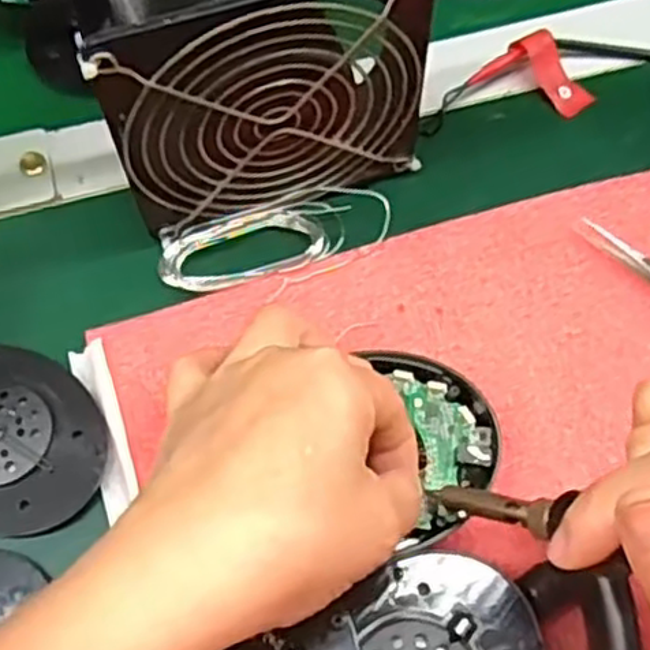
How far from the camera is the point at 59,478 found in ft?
1.08

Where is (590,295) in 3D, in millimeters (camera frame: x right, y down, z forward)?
(109, -12, 356)

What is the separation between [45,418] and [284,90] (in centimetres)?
15.6

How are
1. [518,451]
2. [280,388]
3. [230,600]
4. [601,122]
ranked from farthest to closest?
1. [601,122]
2. [518,451]
3. [280,388]
4. [230,600]

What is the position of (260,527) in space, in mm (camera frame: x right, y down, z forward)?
(-16, 51, 216)

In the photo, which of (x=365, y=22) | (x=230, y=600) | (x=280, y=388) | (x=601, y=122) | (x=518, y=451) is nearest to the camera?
(x=230, y=600)

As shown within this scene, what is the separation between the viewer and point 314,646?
0.27 m

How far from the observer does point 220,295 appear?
0.36m

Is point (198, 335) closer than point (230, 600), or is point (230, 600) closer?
point (230, 600)

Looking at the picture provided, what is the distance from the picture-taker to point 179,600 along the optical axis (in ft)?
0.68

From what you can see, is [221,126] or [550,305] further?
[550,305]

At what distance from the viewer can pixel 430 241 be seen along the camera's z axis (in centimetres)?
36.7

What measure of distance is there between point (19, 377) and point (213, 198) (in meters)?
0.11

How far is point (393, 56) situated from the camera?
1.043 ft

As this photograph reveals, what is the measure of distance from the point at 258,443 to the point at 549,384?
0.15 metres

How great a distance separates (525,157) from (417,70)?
0.09m

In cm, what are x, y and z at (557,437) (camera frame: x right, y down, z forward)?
(8.8, 4.3, 33.0)

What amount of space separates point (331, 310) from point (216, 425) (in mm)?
120

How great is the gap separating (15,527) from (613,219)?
0.27 metres

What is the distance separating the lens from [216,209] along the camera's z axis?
36.2 cm

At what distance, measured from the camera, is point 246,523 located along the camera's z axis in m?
0.21

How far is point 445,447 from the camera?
12.42 inches

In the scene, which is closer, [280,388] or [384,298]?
[280,388]
